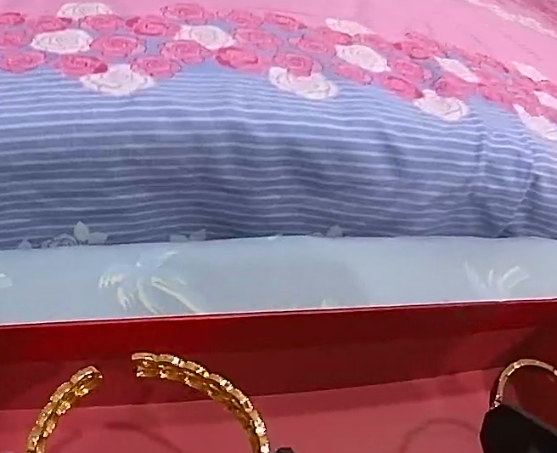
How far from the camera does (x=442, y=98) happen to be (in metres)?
0.33

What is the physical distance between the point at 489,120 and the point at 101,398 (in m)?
0.29

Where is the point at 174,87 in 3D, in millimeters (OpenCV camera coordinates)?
(-51, -74, 267)

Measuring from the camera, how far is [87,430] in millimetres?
158

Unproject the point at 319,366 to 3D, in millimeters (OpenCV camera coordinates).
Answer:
(16, 48, 180)

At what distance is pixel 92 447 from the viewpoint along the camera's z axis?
0.506ft

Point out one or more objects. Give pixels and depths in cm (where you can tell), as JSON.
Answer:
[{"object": "red box", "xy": [227, 325], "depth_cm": 15.2}, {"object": "bangle", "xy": [525, 364]}]

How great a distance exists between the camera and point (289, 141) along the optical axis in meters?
0.27

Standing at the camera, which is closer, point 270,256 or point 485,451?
point 485,451

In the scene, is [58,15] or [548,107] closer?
[58,15]

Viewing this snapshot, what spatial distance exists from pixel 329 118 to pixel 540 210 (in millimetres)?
163

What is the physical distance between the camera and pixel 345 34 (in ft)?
1.23

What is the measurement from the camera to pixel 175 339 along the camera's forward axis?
0.15 m

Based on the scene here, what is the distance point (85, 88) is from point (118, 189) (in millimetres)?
56

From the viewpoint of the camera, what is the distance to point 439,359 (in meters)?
0.20

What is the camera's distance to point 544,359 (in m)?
0.20

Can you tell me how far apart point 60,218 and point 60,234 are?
0.01 meters
